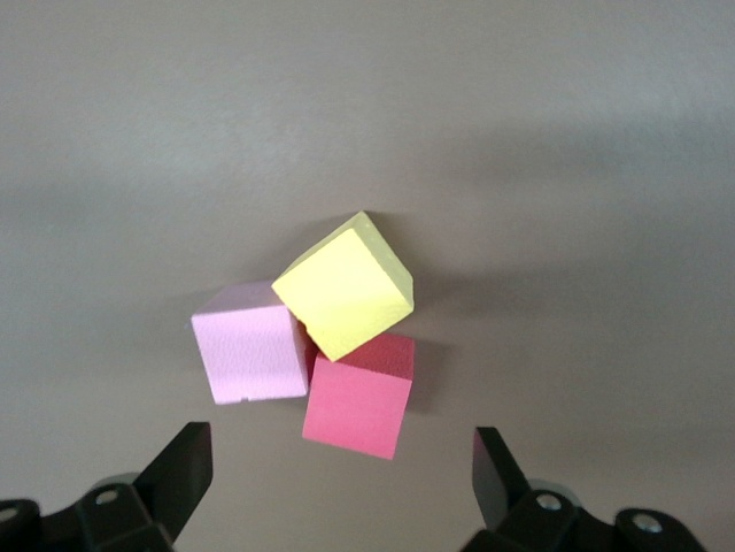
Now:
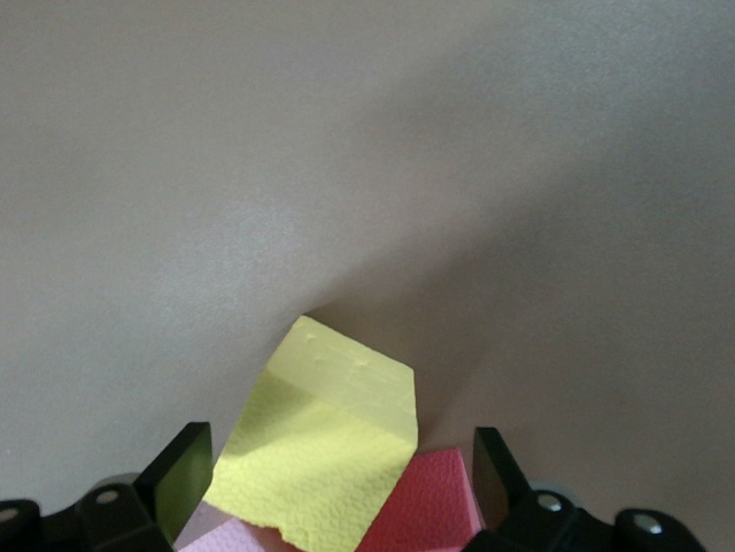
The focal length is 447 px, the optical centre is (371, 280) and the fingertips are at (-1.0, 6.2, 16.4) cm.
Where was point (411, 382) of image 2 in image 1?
[411, 283]
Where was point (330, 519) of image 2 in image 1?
[341, 329]
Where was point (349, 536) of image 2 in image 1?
[346, 345]
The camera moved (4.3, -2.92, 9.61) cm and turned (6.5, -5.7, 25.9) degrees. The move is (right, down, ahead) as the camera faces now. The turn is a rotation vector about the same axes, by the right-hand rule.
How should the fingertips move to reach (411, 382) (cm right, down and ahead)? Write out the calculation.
In image 1: (411, 283)
Lens distortion: small
Corrected for the turn = (411, 283) rotated by (-6.5, 5.7, -25.9) degrees = (464, 304)
Shift in y = 304 - 382 = -78 px
Pixels from centre = 304 - 280 = 24 px
Depth = (focal length * move down - pixels from centre * move ahead) / shift = (447 * (-2.92) - 24 * 9.61) / (-78) = (-1305.24 - 230.64) / (-78) = -1535.88 / (-78) = 19.7 cm
Right of the camera = (x - centre x) * depth / focal length = (411 - 371) * 19.7 / 447 = 1.8 cm
Down from the camera = (y - centre y) * depth / focal length = (382 - 280) * 19.7 / 447 = 4.5 cm
From the fingertips = (right, down, depth) - fingertips = (1.8, 4.5, 19.7) - (-1.0, 6.2, 16.4) = (2.8, -1.7, 3.3) cm
Between the fingers? no
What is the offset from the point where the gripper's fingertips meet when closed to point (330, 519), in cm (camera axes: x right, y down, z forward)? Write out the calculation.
In image 1: (341, 329)
Lens distortion: small
Corrected for the turn = (341, 329) rotated by (-6.5, 5.7, -25.9) degrees = (420, 378)
Shift in y = 378 - 519 = -141 px
Pixels from centre = 378 - 280 = 98 px
Depth = (focal length * move down - pixels from centre * move ahead) / shift = (447 * (-2.92) - 98 * 9.61) / (-141) = (-1305.24 - 941.78) / (-141) = -2247.02 / (-141) = 15.9 cm
Right of the camera = (x - centre x) * depth / focal length = (330 - 371) * 15.9 / 447 = -1.5 cm
Down from the camera = (y - centre y) * depth / focal length = (519 - 280) * 15.9 / 447 = 8.5 cm
From the fingertips = (right, down, depth) - fingertips = (-1.5, 8.5, 15.9) - (-1.0, 6.2, 16.4) = (-0.5, 2.3, -0.5) cm
Between the fingers? no
